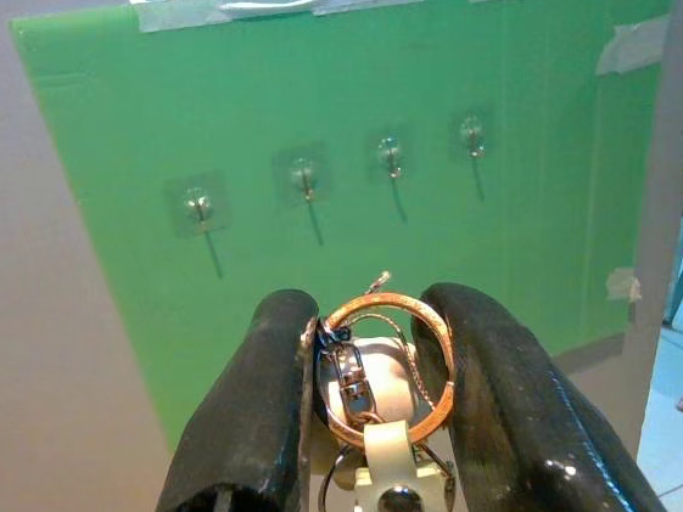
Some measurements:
The keys at 378,393 closer than 0.1 m to the lens? Yes
Which one is more in the foreground, the spot at pixel 238,20 or the spot at pixel 658,277? The spot at pixel 238,20
which of the spot at pixel 539,393 and the spot at pixel 173,90 does the camera see from farther away The spot at pixel 173,90
What's the depth to the spot at pixel 235,269? Measure in m. 0.461 m
